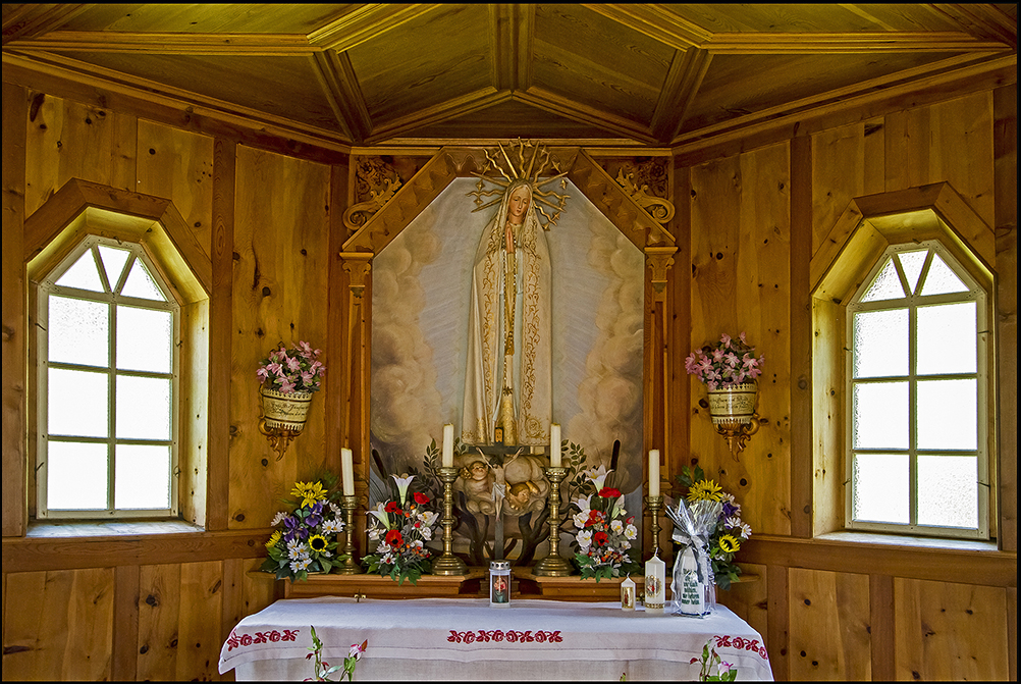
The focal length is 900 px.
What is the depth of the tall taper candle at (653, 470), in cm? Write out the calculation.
Edge pixels: (654, 449), (654, 497)
Real size ≈ 23.4 cm
Size in the image = 497 − 449 = 48 px
Distance = focal length × real size / size in the image = 900 × 23.4 / 48 = 438.8 cm
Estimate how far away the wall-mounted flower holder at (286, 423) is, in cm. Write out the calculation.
Edge pixels: (277, 390), (277, 461)
Real size ≈ 34.9 cm
Size in the image = 461 − 390 = 71 px
Distance = focal length × real size / size in the image = 900 × 34.9 / 71 = 442.4 cm
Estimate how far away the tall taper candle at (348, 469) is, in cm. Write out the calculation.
Edge pixels: (346, 448), (348, 496)
Real size ≈ 23.6 cm
Size in the image = √((348 − 346)² + (496 − 448)²) = 48 px
Distance = focal length × real size / size in the image = 900 × 23.6 / 48 = 442.5 cm
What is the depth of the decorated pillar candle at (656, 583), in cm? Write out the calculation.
Edge pixels: (655, 555), (654, 611)
Real size ≈ 25.3 cm
Size in the image = √((655 − 654)² + (611 − 555)²) = 56 px
Distance = focal length × real size / size in the image = 900 × 25.3 / 56 = 406.6 cm
